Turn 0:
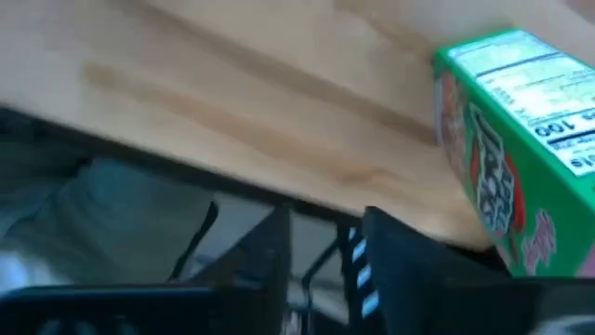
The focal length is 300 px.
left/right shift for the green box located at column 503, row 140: Right by 6.6 centimeters
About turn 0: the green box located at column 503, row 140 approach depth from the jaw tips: 1.6 centimeters
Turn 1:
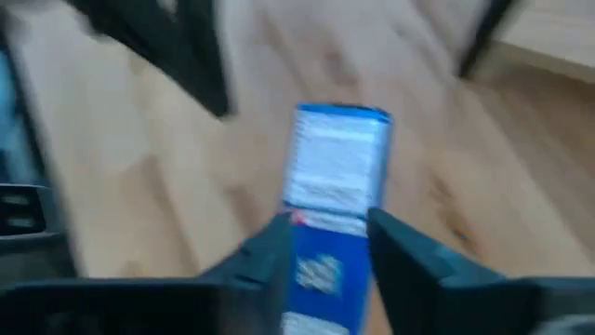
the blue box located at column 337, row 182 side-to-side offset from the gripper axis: Right by 0.4 centimeters
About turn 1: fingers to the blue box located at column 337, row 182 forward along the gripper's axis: 2.3 centimeters
